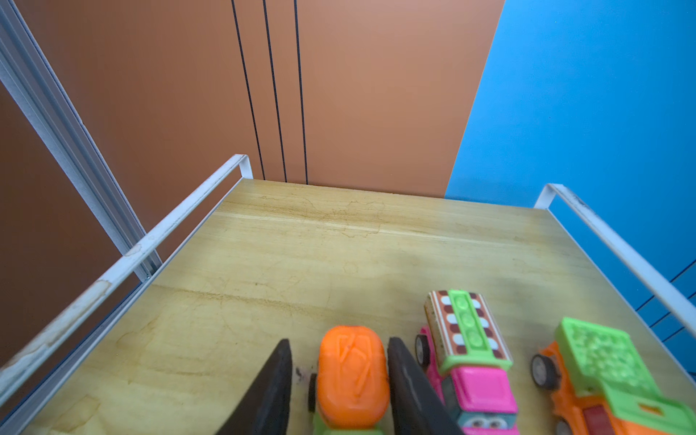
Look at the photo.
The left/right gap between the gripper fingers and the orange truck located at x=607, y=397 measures 0.092 meters to the right.
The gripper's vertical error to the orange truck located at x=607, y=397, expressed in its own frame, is 0.003 meters down.
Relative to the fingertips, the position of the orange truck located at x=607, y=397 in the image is lower.
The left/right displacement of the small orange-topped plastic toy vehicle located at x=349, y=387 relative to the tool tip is 0.004 meters to the right.
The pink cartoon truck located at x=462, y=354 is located 0.047 meters from the end effector's fingertips.
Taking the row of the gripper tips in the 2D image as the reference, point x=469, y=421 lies below it.
